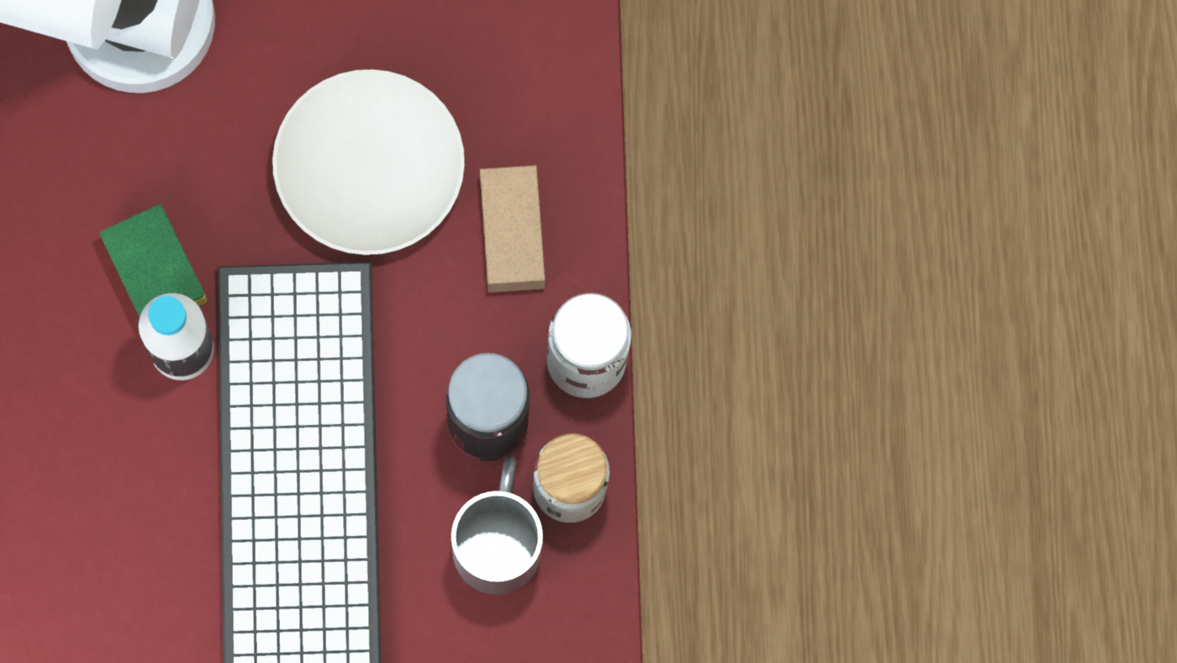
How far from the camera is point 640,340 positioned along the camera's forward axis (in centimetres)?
367.5

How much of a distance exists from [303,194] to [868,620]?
1.088 m

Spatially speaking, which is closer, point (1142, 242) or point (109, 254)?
point (109, 254)

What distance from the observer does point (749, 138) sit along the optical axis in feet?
12.233

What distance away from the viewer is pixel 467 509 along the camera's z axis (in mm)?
2671

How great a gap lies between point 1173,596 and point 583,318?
3.976ft

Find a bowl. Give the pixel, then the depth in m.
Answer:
(368, 161), 2.802 m

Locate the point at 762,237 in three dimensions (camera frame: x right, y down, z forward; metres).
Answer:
(0.197, -0.106, 3.704)

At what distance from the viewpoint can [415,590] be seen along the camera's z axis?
272.9cm

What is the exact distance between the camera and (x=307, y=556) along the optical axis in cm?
271.6

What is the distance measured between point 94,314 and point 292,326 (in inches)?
6.70

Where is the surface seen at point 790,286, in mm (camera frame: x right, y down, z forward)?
(228, -51, 3693)

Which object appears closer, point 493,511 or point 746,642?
point 493,511

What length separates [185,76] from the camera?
2.813m

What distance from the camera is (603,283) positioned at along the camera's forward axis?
279.0 centimetres

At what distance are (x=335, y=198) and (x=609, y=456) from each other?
0.322 m

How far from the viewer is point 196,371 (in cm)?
274.5
